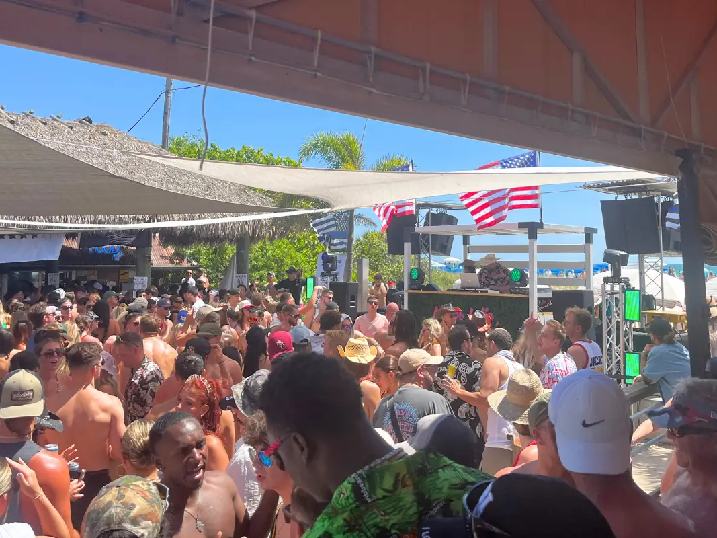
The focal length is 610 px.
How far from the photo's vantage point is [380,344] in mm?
7281

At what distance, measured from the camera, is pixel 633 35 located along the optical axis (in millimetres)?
2972

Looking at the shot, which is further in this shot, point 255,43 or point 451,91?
point 451,91

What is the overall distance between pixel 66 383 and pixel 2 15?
2.73 metres

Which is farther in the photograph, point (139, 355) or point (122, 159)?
point (122, 159)

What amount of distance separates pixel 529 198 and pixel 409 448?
890 cm

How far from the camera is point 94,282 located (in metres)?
14.5

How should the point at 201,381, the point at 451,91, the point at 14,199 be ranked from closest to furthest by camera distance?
the point at 451,91 → the point at 201,381 → the point at 14,199

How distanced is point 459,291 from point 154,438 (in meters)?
9.58

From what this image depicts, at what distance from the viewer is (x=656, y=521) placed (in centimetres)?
174

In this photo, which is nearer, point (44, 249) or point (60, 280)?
point (44, 249)

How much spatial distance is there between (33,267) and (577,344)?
15.8m

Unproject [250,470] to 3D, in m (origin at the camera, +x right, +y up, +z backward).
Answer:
(-0.48, -0.89, -2.71)

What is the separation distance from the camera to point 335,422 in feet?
4.12

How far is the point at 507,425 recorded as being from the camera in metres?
3.90

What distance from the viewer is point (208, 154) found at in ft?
74.7

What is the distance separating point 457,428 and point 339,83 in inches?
50.3

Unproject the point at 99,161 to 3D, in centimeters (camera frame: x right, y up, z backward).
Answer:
(-350, 145, -822)

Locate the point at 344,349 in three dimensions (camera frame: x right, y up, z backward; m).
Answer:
(-0.11, -0.60, -4.60)

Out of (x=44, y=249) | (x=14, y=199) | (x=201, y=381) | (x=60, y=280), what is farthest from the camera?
(x=60, y=280)

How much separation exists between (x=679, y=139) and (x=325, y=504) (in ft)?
9.81

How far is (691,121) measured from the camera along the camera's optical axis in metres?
3.41

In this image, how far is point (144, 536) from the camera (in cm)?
167
